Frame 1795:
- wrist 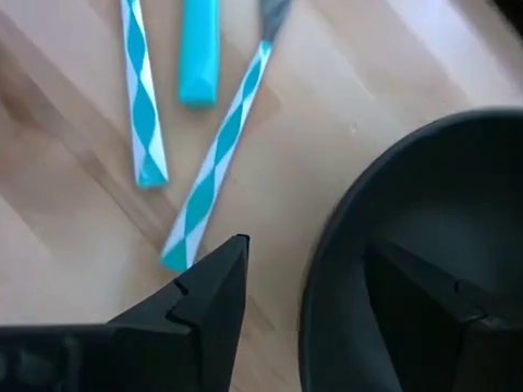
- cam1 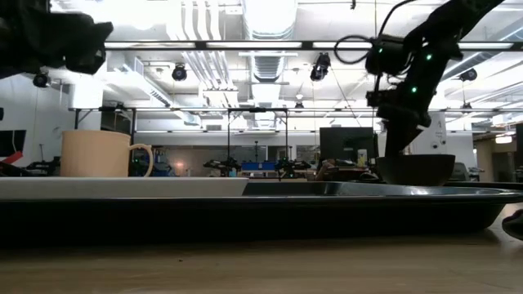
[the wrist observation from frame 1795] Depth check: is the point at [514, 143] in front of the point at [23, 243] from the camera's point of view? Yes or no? Yes
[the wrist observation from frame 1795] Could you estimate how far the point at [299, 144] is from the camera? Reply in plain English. The distance from the camera to the point at [299, 144] is 19.3 cm.
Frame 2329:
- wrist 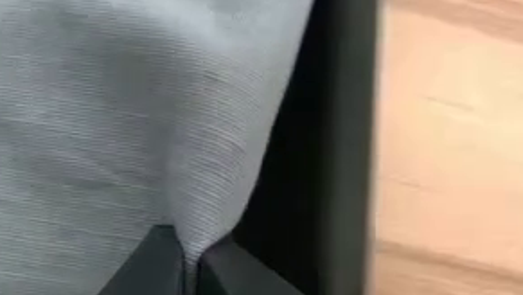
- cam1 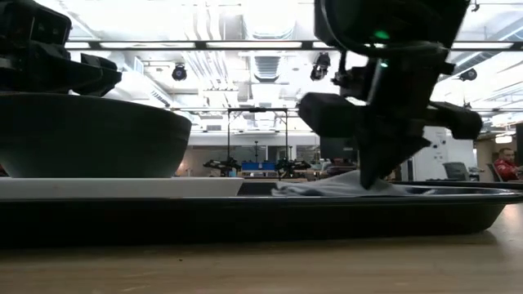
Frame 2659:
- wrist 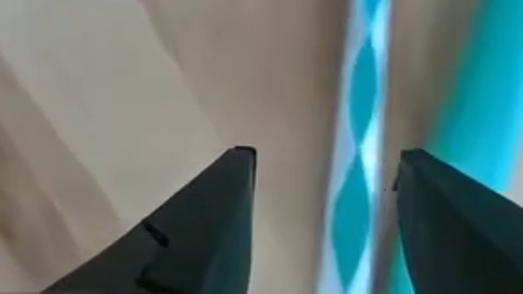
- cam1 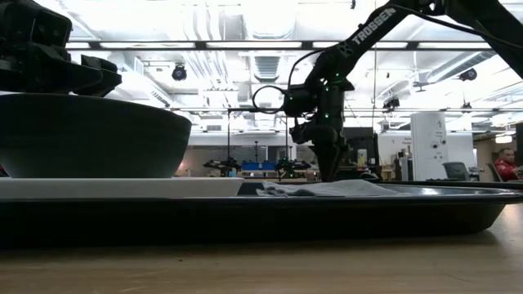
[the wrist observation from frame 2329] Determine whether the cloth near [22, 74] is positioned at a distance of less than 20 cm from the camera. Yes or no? Yes
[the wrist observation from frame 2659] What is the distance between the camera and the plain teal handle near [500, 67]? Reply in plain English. The z-distance from the camera to the plain teal handle near [500, 67] is 11.5 cm.
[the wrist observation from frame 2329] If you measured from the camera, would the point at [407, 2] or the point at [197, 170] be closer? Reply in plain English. Between the point at [197, 170] and the point at [407, 2], the nearer to the camera turns out to be the point at [197, 170].
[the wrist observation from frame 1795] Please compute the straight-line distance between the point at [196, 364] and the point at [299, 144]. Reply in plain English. The distance from the point at [196, 364] to the point at [299, 144] is 14.6 cm.
